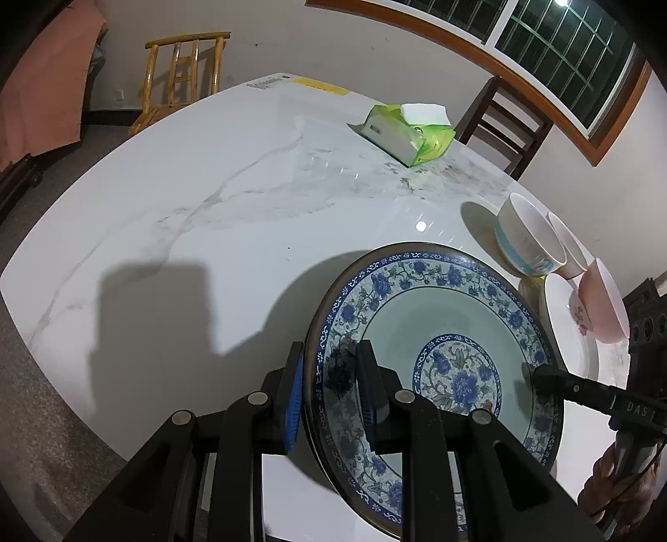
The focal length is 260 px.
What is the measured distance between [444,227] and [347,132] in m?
0.204

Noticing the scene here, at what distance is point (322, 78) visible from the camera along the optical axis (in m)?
0.851

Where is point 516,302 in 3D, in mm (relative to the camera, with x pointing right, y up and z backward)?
(150, -15, -170)

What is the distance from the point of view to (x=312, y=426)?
0.317 feet

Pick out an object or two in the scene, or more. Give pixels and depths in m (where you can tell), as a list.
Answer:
- blue plate (434, 355): 0.151 m
- table (188, 200): 0.193 m
- pink bowl (600, 304)

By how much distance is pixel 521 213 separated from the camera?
0.276 meters

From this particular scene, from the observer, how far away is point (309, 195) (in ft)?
0.761

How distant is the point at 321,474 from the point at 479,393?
0.116 metres

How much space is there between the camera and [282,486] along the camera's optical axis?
0.353 feet

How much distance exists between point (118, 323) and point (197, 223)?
0.101 metres

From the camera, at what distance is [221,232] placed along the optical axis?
0.185 metres

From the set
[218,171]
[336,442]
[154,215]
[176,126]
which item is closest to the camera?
[336,442]

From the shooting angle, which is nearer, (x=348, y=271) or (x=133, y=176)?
(x=348, y=271)

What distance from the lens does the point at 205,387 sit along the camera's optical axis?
0.127 meters

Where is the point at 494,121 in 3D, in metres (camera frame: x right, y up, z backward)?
(0.692, 0.693, -0.769)

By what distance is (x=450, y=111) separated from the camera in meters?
0.824

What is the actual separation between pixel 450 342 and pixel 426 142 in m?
0.269

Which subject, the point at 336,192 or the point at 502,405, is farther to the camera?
the point at 336,192
